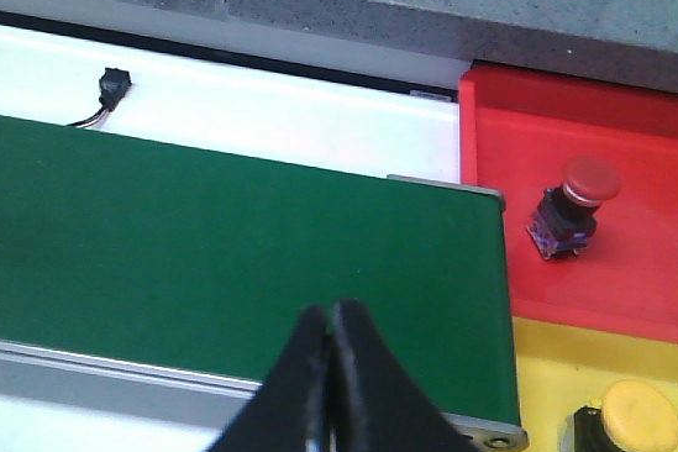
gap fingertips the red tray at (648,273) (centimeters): 39.2
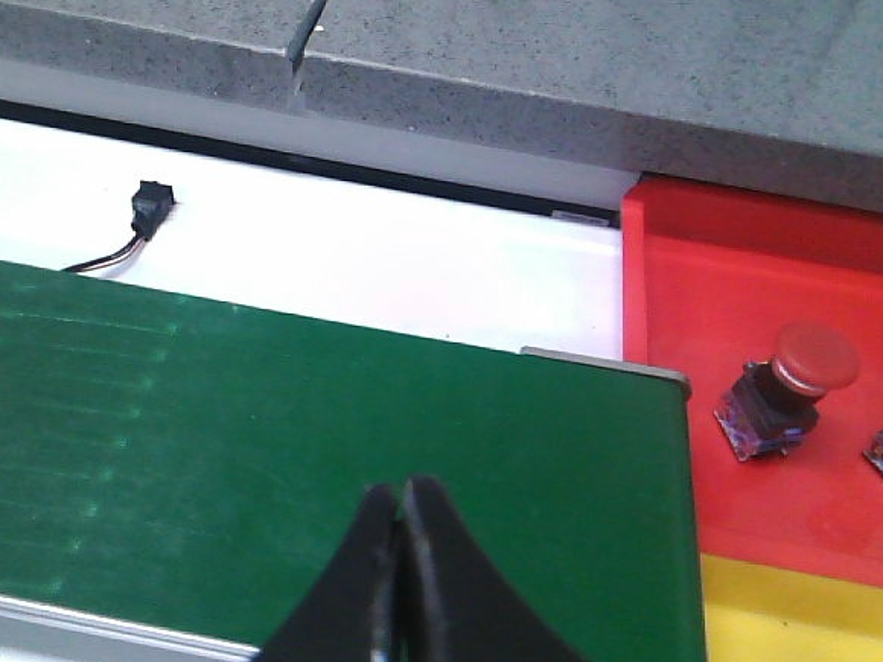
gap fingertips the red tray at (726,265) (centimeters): 43.0
